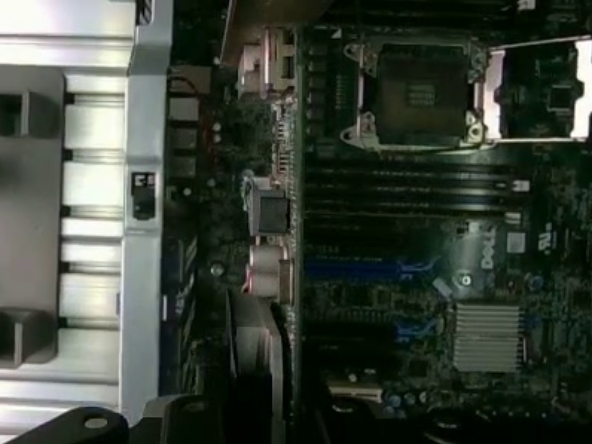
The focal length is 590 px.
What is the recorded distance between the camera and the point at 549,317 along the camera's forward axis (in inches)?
16.24

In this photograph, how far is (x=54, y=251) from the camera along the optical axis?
0.393 meters

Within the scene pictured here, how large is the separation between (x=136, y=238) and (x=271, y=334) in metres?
0.120

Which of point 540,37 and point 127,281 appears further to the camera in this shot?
point 540,37

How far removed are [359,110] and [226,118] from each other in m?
0.086

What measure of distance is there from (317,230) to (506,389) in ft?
0.545

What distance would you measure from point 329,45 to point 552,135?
15.8 centimetres

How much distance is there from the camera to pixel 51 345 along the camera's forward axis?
0.396 metres

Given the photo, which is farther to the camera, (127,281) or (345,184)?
(345,184)

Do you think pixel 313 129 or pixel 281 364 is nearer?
pixel 281 364

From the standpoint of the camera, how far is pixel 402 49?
0.387 meters

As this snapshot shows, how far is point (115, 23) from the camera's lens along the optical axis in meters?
0.386

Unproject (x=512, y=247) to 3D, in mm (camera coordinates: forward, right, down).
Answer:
(406, 141, 16)

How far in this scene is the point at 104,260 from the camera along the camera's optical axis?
400mm

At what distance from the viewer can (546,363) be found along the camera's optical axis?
415mm

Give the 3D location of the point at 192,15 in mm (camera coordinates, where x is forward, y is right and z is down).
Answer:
(373, -67, -136)

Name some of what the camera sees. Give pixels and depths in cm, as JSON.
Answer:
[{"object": "gpu", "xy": [266, 380], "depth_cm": 13.0}]

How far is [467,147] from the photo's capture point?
39.5 cm
